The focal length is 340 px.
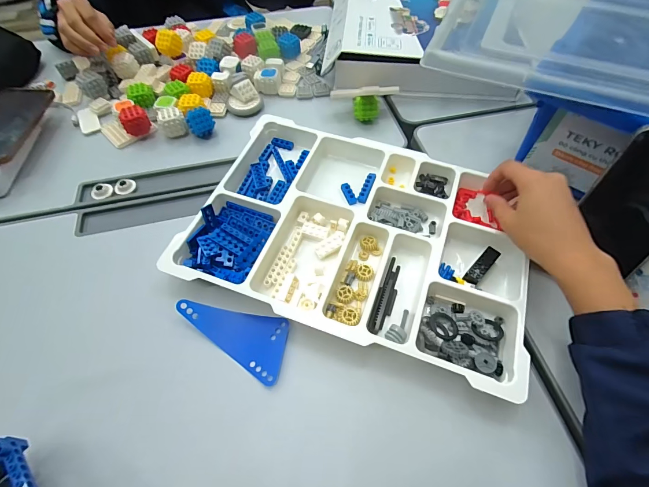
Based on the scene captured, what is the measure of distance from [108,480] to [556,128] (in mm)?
574

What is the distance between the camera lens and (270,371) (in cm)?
34.2

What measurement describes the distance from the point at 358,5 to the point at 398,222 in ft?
1.467

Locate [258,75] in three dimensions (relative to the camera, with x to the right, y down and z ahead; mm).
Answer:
(-108, -276, 564)

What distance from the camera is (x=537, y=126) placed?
0.407m

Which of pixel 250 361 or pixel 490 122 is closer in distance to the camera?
pixel 250 361

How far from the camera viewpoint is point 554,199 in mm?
328

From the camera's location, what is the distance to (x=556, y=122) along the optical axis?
1.260 ft

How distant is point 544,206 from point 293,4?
3.635ft

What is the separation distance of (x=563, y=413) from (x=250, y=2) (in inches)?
48.16

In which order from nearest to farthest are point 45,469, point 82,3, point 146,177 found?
point 45,469 < point 146,177 < point 82,3

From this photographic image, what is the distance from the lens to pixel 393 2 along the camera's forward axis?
623mm

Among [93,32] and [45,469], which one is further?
[93,32]

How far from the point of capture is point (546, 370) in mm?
338

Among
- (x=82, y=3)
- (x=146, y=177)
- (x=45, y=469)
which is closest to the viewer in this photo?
(x=45, y=469)

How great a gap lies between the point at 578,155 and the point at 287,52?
0.487 metres

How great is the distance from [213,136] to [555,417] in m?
0.550

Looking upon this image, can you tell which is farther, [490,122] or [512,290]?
[490,122]

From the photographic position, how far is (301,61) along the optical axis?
61.9cm

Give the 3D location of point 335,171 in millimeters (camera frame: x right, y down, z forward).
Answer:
(15, -101, 481)

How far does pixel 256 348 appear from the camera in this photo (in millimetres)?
352

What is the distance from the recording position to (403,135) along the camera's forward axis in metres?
0.518

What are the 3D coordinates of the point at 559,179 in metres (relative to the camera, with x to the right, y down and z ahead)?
(0.226, -0.062, 0.330)
